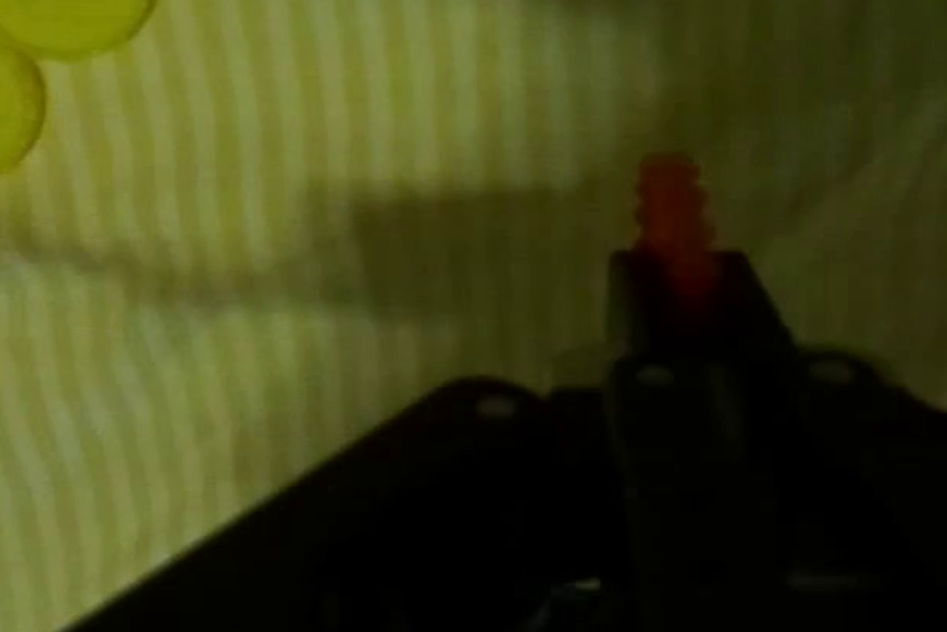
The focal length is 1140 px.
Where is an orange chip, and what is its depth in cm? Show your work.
Pixel: (672, 199)
Opposite edges: (637, 234), (713, 228)
Apparent span = √((713 − 637)² + (234 − 228)²) = 76 px
Physical span ≈ 1.1 cm
Depth = focal length × physical span / apparent span = 1140 × 1.1 / 76 = 16.5 cm
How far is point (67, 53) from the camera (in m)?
0.194
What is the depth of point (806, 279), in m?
0.216
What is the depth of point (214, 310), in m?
0.218
